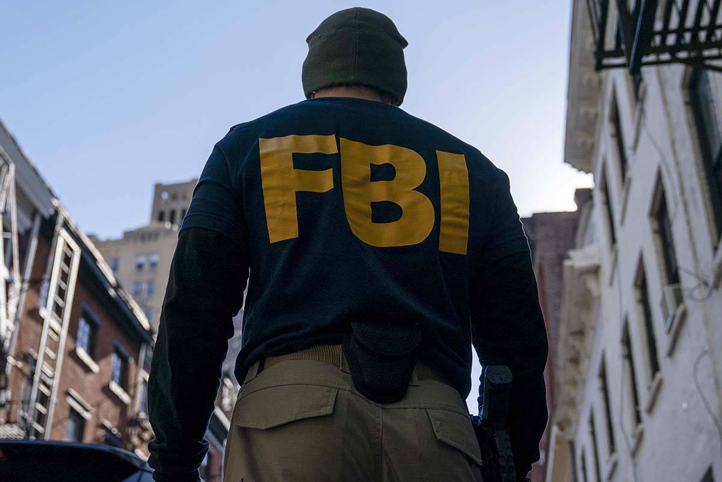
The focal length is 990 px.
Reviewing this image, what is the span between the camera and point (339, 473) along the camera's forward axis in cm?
263

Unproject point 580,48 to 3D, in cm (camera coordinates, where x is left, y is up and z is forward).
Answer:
(-486, 425, 2188)

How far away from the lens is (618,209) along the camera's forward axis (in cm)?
1905

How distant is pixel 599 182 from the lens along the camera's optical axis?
866 inches

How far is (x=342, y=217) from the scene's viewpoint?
10.0 feet

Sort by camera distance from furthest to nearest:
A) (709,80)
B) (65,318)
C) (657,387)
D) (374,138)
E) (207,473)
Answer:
(207,473), (65,318), (657,387), (709,80), (374,138)

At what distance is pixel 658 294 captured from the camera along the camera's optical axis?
1527 centimetres

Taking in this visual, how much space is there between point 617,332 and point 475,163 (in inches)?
652

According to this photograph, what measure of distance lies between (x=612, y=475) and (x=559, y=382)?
7.52 m

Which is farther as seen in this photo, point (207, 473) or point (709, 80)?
point (207, 473)

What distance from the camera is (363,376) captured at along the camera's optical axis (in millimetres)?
2768

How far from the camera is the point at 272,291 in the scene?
298 centimetres

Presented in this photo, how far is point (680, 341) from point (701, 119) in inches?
120

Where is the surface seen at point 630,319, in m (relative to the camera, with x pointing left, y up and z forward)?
(-4.81, -1.40, 17.69)

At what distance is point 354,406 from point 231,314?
56cm

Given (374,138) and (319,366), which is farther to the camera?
(374,138)

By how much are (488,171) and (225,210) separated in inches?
38.8

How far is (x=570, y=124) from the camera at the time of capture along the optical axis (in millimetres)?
22922

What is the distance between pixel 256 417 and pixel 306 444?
184 mm

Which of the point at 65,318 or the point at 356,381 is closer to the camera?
the point at 356,381

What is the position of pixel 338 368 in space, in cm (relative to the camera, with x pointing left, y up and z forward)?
(6, -36, 281)

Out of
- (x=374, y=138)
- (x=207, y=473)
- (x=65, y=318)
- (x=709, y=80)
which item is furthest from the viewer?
(x=207, y=473)

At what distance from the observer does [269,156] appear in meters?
3.22
